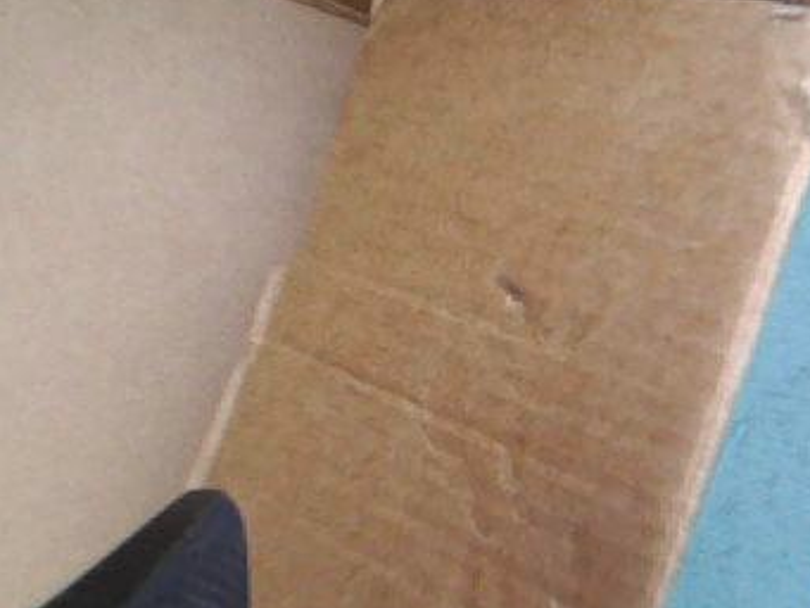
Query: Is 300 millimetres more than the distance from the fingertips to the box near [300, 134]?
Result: yes
